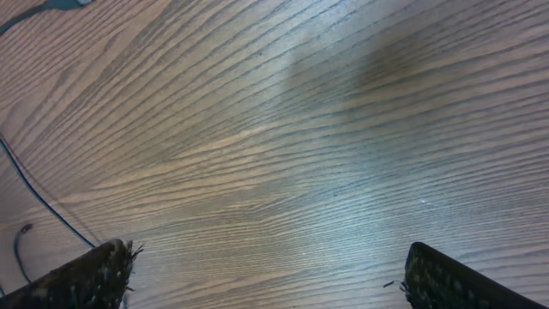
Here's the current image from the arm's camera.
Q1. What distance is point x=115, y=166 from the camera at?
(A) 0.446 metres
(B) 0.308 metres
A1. (B) 0.308 metres

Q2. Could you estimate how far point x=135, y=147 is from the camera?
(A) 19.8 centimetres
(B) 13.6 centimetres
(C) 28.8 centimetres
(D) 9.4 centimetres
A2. (C) 28.8 centimetres

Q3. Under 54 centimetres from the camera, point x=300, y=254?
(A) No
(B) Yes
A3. (B) Yes

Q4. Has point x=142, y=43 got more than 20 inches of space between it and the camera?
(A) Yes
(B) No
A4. (B) No

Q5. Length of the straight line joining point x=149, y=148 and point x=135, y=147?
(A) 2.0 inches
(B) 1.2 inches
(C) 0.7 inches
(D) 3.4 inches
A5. (C) 0.7 inches

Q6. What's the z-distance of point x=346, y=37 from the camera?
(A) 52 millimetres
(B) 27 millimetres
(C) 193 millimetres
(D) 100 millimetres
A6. (C) 193 millimetres

